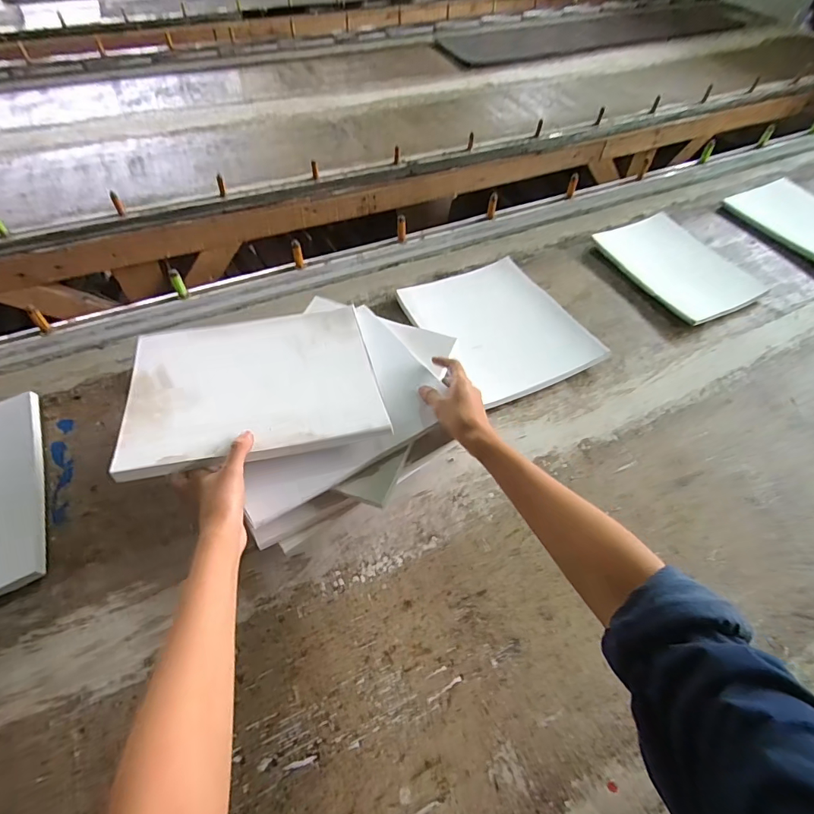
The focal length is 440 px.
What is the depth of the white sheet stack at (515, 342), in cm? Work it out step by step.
Opposite edges: (398, 291), (608, 354)
Physical size ≈ 34.8 cm
Apparent size = sqrt((608 - 398)^2 + (354 - 291)^2) = 219 px
Distance = focal length * physical size / apparent size = 440 * 34.8 / 219 = 69.9 cm
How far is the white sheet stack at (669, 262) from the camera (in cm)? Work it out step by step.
Opposite edges: (592, 235), (766, 292)
Physical size ≈ 33.6 cm
Apparent size = sqrt((766 - 592)^2 + (292 - 235)^2) = 183 px
Distance = focal length * physical size / apparent size = 440 * 33.6 / 183 = 80.8 cm
